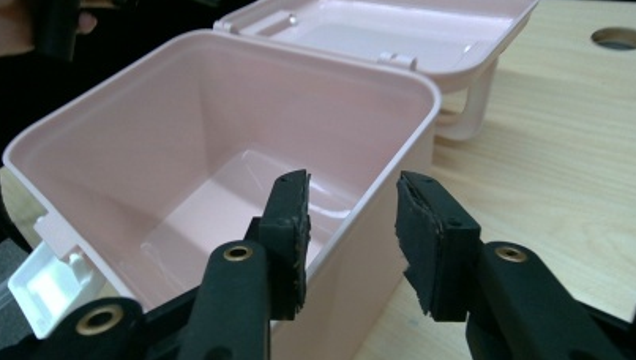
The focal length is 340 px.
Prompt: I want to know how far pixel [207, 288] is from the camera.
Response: About 6.0 centimeters.

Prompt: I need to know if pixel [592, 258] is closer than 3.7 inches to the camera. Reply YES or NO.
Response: NO.

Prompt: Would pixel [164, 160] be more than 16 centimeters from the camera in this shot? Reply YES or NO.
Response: YES.

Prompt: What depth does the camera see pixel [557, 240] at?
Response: It's 23.0 centimeters away.

